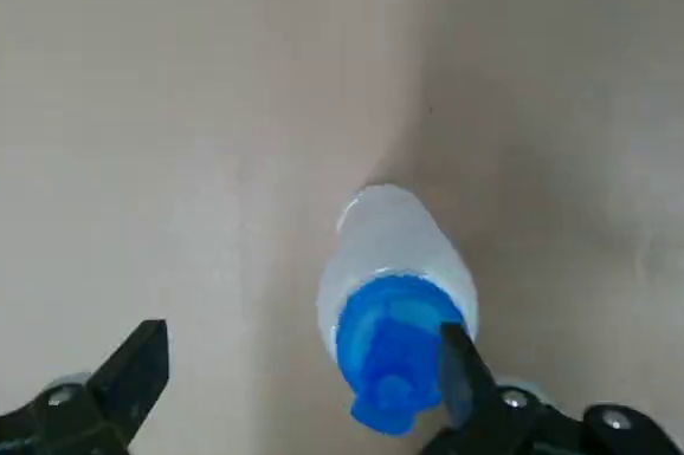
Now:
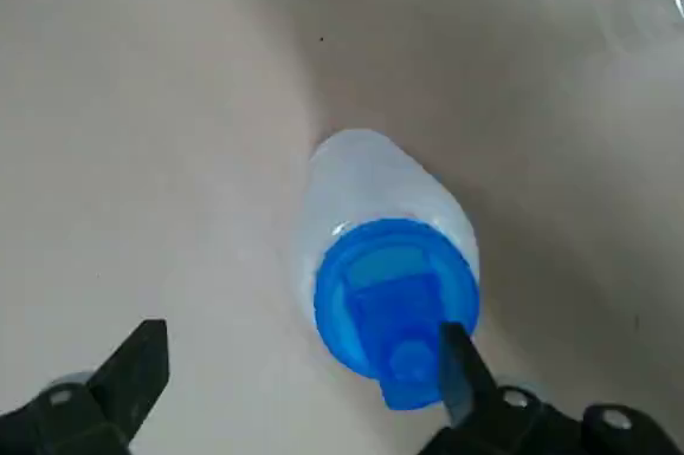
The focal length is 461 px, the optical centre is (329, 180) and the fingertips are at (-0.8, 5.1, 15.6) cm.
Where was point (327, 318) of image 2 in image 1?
[346, 337]
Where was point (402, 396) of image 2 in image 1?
[379, 419]
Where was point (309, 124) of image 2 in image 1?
[378, 163]
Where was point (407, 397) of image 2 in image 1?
[384, 421]
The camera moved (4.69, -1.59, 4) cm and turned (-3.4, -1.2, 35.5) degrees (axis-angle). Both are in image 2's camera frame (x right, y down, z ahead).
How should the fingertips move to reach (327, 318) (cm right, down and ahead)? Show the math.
Match in image 1: (346, 337)
Lens distortion: small
Corrected for the turn = (346, 337) rotated by (3.4, 1.2, -35.5) degrees = (433, 268)
Disparity in x = 433 - 327 = 106 px
Pixels from centre = 433 - 329 = 104 px
Depth = (focal length * move right - pixels from centre * move ahead) / disparity = (461 * 4.69 - 104 * 4) / 106 = (2162.09 - 416) / 106 = 1746.09 / 106 = 16.5 cm
Right of the camera = (x - centre x) * depth / focal length = (327 - 329) * 16.5 / 461 = -0.1 cm
Down from the camera = (y - centre y) * depth / focal length = (318 - 180) * 16.5 / 461 = 4.9 cm
From the fingertips = (right, down, depth) - fingertips = (-0.1, 4.9, 16.5) - (-0.8, 5.1, 15.6) = (0.7, -0.2, 0.9) cm
If I closed now, would that point be between the fingertips? maybe
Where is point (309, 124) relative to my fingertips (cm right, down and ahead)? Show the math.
Match in image 1: (378, 163)
Lens distortion: small
Corrected for the turn = (378, 163) rotated by (3.4, 1.2, -35.5) degrees = (360, 109)
Disparity in x = 360 - 309 = 51 px
Pixels from centre = 360 - 329 = 31 px
Depth = (focal length * move right - pixels from centre * move ahead) / disparity = (461 * 4.69 - 31 * 4) / 51 = (2162.09 - 124) / 51 = 2038.09 / 51 = 40.0 cm
Right of the camera = (x - centre x) * depth / focal length = (309 - 329) * 40.0 / 461 = -1.7 cm
Down from the camera = (y - centre y) * depth / focal length = (124 - 180) * 40.0 / 461 = -4.9 cm
From the fingertips = (right, down, depth) - fingertips = (-1.7, -4.9, 40.0) - (-0.8, 5.1, 15.6) = (-0.9, -10.0, 24.4) cm
If I closed now, would that point be between the fingertips? no
